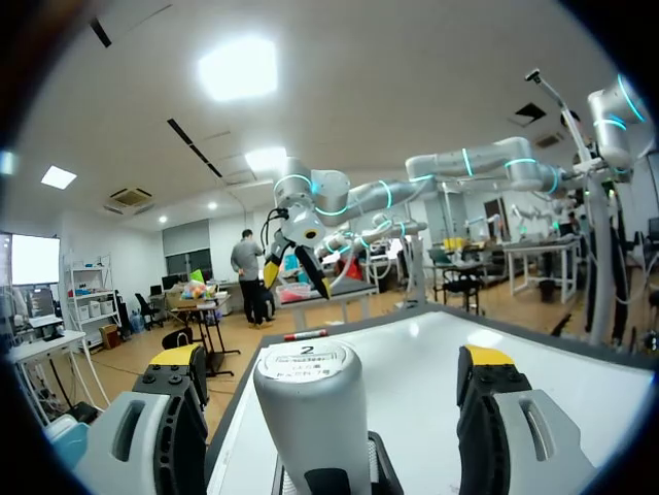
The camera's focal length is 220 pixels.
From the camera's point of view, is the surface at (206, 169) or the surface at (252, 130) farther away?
The surface at (206, 169)
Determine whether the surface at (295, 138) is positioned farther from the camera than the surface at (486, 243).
No
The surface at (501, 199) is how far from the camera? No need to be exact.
Approx. 436cm
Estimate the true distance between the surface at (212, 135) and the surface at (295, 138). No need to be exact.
Approx. 109cm
